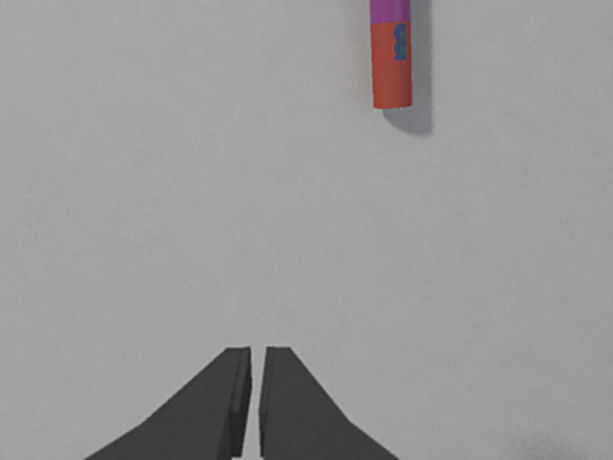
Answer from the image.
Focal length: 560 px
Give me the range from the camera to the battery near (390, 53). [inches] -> Around 7.6in.
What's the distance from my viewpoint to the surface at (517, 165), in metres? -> 0.218m, roughly.
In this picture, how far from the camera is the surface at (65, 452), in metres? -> Roughly 0.264m from the viewpoint.
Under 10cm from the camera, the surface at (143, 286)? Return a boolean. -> false
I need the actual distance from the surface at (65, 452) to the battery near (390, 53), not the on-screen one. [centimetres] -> Somewhere around 23.1cm.
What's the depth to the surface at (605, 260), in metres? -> I'd say 0.230m.
